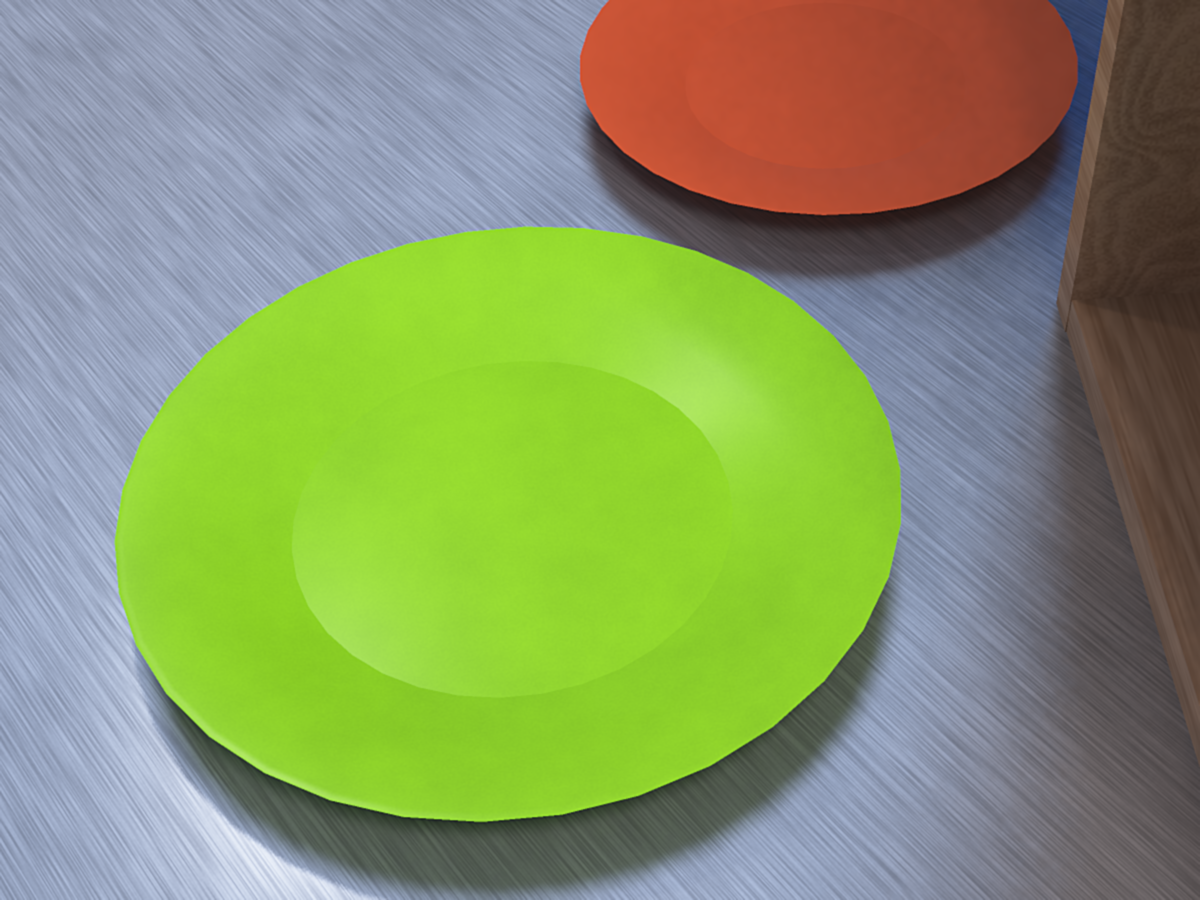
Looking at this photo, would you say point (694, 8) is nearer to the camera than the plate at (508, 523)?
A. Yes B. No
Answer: B
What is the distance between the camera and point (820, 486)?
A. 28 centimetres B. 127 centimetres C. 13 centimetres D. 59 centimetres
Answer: D
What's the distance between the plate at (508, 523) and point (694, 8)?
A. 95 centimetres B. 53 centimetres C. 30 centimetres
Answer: C
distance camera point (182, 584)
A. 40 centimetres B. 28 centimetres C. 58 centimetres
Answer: C
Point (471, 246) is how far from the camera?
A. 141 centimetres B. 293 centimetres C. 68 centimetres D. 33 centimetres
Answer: C
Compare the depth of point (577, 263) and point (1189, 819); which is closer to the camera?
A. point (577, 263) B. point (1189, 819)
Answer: B
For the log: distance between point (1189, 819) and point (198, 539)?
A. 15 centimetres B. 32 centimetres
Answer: B
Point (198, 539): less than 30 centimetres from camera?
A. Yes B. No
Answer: B
